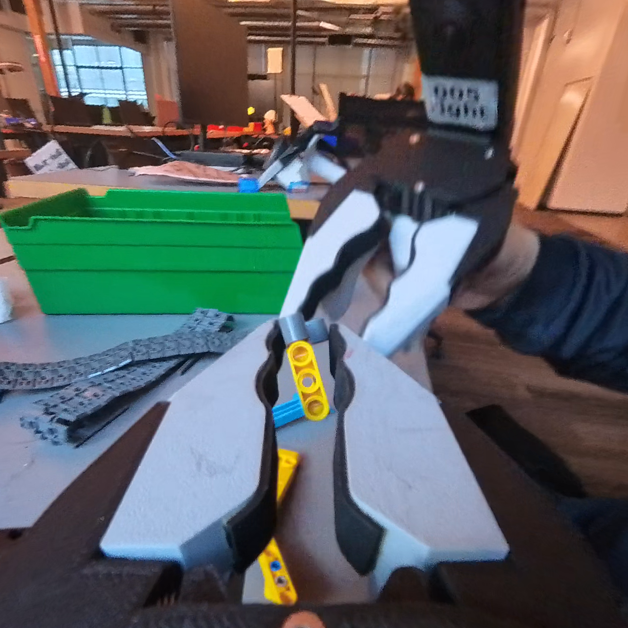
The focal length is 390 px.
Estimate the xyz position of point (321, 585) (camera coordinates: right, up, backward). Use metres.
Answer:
(0.003, -0.126, -0.167)

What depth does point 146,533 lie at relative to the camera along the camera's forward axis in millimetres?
61

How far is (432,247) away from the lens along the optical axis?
0.20 m

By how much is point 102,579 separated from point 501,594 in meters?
0.06

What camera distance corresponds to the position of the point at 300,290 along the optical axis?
0.20 m

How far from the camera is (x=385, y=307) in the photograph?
18.2 cm

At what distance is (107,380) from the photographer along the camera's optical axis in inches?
11.52

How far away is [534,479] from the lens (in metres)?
0.58

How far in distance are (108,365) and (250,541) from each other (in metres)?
0.29

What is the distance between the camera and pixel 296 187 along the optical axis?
76.2cm

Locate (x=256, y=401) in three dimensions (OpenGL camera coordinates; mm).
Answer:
(-14, -22, -93)

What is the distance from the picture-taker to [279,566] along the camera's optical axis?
0.16 m

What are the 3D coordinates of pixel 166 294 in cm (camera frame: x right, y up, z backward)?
(-15.9, 1.8, -42.4)

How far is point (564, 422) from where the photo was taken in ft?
4.58
